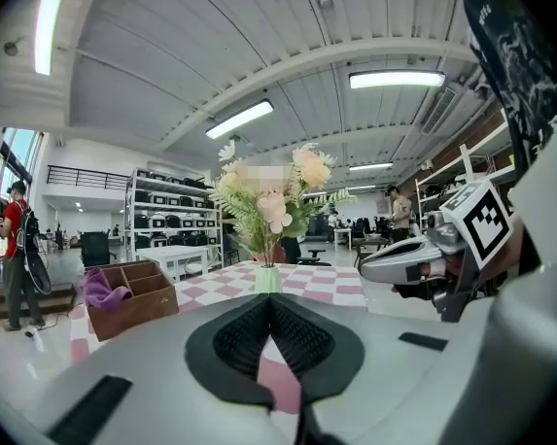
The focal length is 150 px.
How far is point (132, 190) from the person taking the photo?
62.89 inches

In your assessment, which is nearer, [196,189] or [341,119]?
[341,119]

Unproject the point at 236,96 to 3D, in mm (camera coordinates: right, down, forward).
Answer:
(-514, -1643, 1510)

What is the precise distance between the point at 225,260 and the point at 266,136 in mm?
3265

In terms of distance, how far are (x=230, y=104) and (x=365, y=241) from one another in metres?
3.181

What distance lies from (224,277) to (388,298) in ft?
6.885

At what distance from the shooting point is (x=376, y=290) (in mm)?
1868

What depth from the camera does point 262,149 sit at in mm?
3342

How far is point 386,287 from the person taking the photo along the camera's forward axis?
74.51 inches

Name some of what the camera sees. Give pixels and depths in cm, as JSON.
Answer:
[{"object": "small pale green vase", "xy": [267, 279], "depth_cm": 25.3}, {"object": "flowers", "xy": [267, 193], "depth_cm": 18.4}]

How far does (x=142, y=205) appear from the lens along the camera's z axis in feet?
5.812

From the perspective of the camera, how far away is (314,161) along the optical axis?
0.178 meters

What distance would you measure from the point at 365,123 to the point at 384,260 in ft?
11.107

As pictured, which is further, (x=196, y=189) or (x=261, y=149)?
(x=261, y=149)

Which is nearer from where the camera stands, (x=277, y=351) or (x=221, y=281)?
(x=277, y=351)

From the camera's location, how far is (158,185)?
2.148m

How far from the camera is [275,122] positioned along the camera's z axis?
94.52 inches

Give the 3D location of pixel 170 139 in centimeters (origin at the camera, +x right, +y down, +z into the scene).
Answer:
(-202.2, -159.8, 214.7)
